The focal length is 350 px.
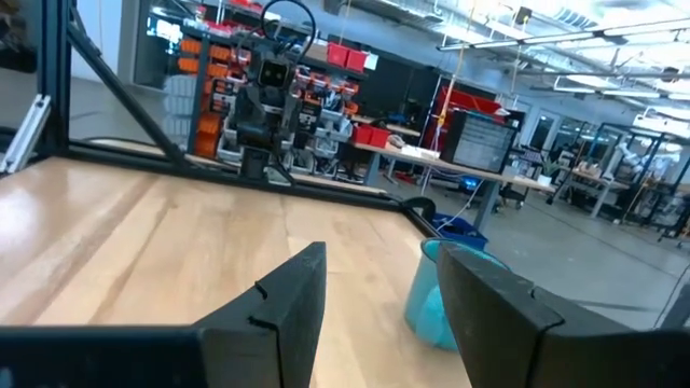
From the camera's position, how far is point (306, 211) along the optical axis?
27.36 inches

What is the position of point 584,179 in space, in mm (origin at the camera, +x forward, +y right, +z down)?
(5190, 3582, -236)

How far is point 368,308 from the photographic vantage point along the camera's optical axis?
434 millimetres

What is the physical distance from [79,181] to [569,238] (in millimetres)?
5022

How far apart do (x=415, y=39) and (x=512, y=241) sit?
3091mm

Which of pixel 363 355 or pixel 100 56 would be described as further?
pixel 100 56

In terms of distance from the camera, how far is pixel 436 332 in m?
0.362

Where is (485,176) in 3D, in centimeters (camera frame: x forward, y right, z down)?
(258.7, 103.5, -14.1)

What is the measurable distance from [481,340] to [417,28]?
17.832 ft

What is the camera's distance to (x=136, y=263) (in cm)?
39.6

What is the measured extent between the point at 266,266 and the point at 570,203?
6.062m

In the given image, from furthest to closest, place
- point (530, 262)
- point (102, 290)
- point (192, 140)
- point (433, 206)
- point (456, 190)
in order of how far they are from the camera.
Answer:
point (456, 190) > point (530, 262) > point (192, 140) > point (433, 206) > point (102, 290)

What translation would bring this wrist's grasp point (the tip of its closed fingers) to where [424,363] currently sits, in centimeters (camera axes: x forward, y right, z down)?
(25.6, 7.1, 15.9)

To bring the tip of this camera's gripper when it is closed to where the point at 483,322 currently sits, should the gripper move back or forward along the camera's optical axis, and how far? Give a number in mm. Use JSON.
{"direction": "back", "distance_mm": 32}

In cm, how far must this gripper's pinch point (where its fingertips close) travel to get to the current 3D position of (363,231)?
56.6

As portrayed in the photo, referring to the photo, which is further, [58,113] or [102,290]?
[58,113]

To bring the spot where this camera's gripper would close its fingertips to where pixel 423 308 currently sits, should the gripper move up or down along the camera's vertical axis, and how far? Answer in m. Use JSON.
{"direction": "down", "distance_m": 0.100}

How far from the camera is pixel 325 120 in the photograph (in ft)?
7.431

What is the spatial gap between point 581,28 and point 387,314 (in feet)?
16.852

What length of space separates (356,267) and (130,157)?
0.494m

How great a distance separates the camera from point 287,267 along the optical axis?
0.084m

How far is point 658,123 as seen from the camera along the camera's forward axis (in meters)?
4.771

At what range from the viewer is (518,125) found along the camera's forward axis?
256.6 cm

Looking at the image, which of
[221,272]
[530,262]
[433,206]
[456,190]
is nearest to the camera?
[221,272]

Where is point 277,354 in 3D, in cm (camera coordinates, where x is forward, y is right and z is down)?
(5.8, -1.2, 2.7)

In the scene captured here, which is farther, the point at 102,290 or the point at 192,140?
the point at 192,140

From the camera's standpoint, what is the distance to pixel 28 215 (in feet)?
1.411
